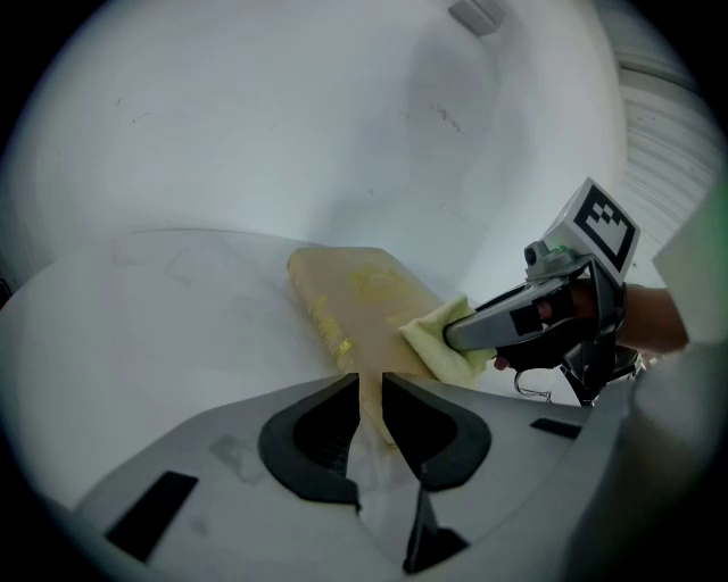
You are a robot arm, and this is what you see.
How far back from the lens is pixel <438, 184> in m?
0.289
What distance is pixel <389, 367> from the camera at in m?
0.131
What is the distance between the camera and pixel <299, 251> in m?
0.192
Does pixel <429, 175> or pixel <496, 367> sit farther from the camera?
pixel <429, 175>
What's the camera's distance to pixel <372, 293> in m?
0.181
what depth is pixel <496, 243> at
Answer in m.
0.440
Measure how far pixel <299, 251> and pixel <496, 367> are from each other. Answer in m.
0.247
